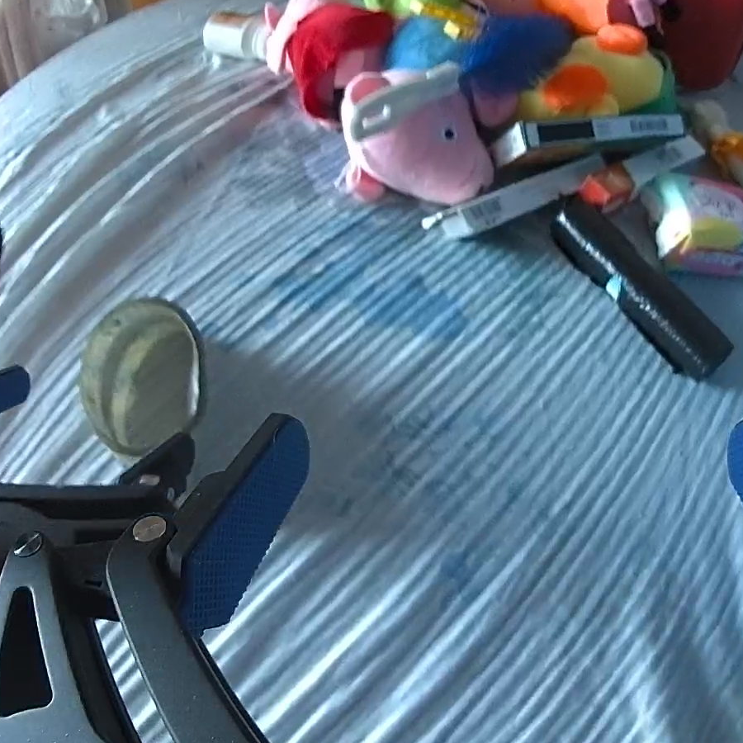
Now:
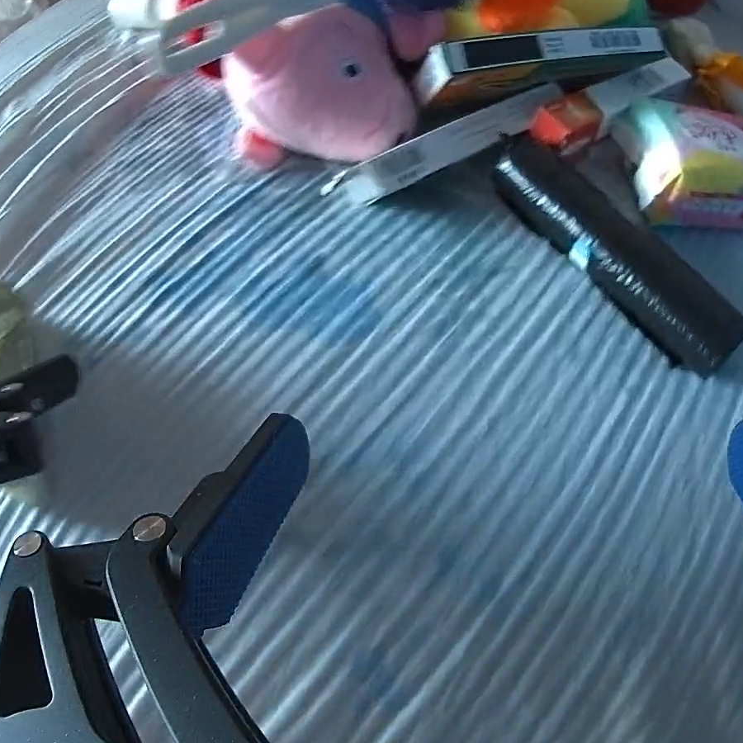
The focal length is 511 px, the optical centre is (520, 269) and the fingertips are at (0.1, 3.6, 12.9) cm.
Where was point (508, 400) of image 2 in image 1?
[558, 387]
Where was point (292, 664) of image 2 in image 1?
[395, 568]
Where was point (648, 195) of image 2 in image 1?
[665, 247]
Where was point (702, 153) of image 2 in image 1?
[707, 219]
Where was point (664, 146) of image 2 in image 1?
[679, 211]
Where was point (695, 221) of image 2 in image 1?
[699, 269]
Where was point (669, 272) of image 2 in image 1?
[677, 305]
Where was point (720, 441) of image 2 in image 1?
[707, 427]
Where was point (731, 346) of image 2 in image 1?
[719, 360]
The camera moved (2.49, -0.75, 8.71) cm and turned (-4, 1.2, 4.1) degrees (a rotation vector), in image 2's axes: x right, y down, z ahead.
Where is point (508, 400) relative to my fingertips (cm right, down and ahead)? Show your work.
Match in image 1: (558, 387)
Lens distortion: small
Without the rotation = (558, 387) rotated by (4, -1.2, -4.1) degrees = (554, 347)
Shift in y = 347 - 400 = -53 px
Pixels from centre = 347 - 269 = 78 px
Depth = (focal length * move down - pixels from centre * move ahead) / shift = (511 * (-0.75) - 78 * 8.71) / (-53) = (-383.25 - 679.38) / (-53) = -1062.63 / (-53) = 20.0 cm
Right of the camera ≈ -0.5 cm
Down from the camera ≈ 5.3 cm
Offset = (right, down, depth) - fingertips = (-0.5, 5.3, 20.0) - (0.1, 3.6, 12.9) = (-0.6, 1.7, 7.1) cm
Between the fingers? no
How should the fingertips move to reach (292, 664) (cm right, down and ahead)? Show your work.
Match in image 1: (395, 568)
Lens distortion: too large to triangulate
Depth ≈ 12.2 cm
Right of the camera ≈ -7.8 cm
Down from the camera ≈ 13.5 cm
Offset = (right, down, depth) - fingertips = (-7.8, 13.5, 12.2) - (0.1, 3.6, 12.9) = (-7.9, 9.9, -0.7) cm
Between the fingers? no
